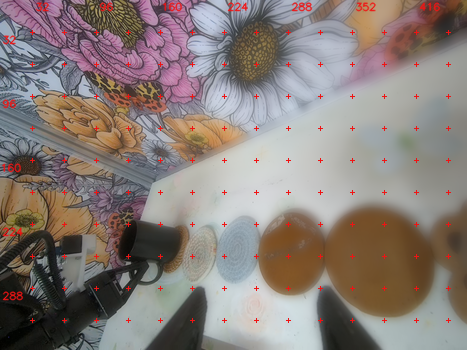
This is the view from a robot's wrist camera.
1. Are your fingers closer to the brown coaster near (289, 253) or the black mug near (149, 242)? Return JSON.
{"answer": "brown coaster"}
